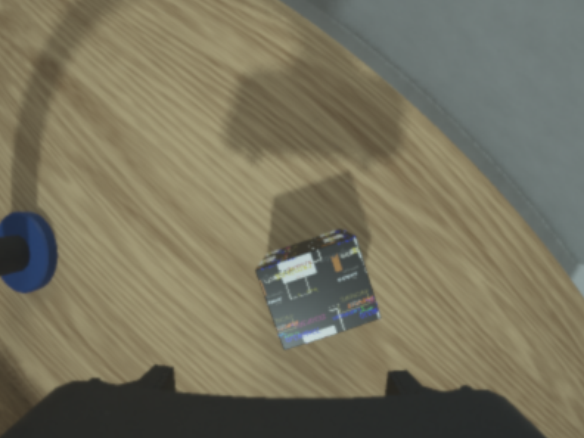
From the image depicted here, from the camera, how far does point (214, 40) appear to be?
1.115ft

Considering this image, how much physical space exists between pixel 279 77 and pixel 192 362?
0.952 feet

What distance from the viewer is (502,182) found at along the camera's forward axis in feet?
3.20

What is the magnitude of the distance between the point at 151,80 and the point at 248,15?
117 millimetres

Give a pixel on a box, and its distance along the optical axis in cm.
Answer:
(317, 288), 24.7 cm

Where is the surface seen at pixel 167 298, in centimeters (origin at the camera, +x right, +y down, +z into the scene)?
(-12.1, 7.7, 34.7)

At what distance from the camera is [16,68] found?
34.5 centimetres

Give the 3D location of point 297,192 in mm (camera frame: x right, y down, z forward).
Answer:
(5, -24, 342)

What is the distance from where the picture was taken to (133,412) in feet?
0.23

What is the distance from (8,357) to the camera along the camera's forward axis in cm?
35.5

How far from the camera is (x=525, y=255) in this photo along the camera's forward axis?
0.34 metres

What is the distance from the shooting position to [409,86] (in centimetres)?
97.3

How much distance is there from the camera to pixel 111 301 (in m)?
0.35

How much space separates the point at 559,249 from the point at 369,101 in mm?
1016

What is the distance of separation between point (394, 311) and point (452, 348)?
3.03 inches
